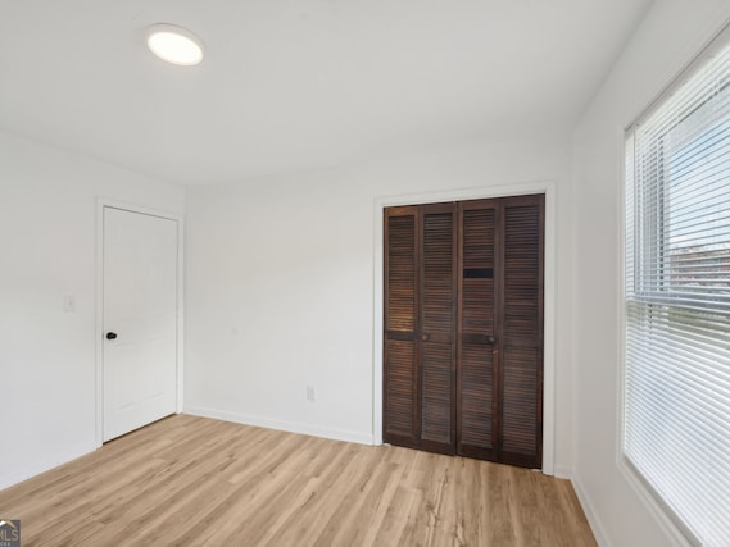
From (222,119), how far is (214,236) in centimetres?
162

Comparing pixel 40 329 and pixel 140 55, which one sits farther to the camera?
pixel 40 329

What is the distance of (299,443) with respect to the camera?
2.95 metres

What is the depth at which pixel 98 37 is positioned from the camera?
4.58 ft

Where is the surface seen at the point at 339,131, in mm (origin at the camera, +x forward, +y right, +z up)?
(2378, -184, 984)

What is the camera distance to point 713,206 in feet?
3.47

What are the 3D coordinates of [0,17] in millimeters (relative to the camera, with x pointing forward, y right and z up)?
(1272, -1417, 997)

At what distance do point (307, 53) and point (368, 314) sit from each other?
1.97 meters

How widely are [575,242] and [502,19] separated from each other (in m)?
1.57

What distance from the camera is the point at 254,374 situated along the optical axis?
334cm

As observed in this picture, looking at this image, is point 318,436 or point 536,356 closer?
point 536,356

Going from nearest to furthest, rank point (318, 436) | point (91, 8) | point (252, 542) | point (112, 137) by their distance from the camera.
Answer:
point (91, 8), point (252, 542), point (112, 137), point (318, 436)

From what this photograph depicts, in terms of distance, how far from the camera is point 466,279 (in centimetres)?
270

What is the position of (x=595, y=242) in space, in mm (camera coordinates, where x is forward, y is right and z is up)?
(2008, 1292, 174)

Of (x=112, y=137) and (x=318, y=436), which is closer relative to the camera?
(x=112, y=137)

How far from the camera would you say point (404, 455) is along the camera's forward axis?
276cm

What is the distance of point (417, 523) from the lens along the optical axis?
2.00m

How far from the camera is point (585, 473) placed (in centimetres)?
216

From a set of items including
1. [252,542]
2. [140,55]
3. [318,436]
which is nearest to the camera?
[140,55]

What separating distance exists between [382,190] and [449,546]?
2.43 meters

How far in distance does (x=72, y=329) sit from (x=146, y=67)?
7.10 feet

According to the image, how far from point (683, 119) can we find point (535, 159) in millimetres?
1370

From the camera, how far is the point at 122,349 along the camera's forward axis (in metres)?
3.01
